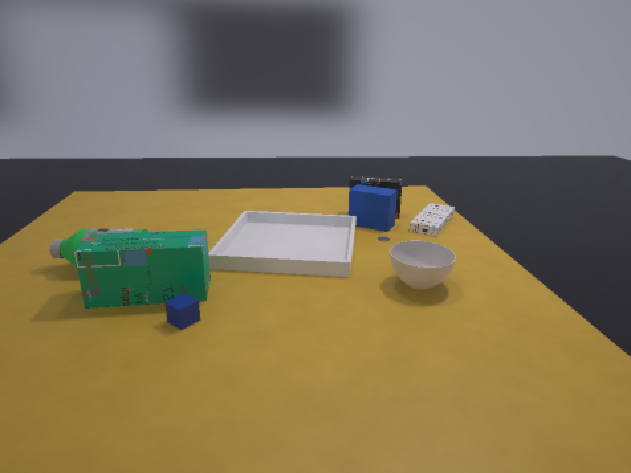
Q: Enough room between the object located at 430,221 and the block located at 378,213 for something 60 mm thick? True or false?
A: False.
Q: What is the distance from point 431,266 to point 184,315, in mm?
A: 374
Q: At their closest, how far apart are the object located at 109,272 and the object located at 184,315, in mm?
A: 28
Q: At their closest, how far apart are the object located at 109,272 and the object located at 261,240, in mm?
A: 35
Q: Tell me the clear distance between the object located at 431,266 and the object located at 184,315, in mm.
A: 276
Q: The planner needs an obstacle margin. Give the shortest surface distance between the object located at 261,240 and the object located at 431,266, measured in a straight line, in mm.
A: 63
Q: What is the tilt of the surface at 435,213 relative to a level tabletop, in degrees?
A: 0
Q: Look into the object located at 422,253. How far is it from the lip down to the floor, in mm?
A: 47
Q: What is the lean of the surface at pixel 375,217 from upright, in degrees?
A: 0
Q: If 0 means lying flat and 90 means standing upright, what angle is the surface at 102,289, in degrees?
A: 90
